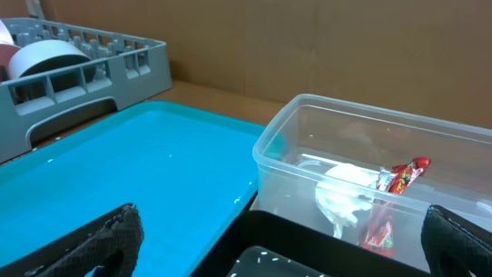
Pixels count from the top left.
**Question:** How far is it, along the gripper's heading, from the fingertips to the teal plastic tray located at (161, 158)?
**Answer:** Something like 29.2 centimeters.

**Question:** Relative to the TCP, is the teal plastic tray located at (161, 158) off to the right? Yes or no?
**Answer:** no

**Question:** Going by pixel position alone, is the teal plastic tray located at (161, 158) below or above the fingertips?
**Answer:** The teal plastic tray located at (161, 158) appears above the fingertips in the image.

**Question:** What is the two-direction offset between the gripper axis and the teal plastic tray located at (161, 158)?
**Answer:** It's 17.8 centimeters left and 17.0 centimeters down in the gripper's frame.

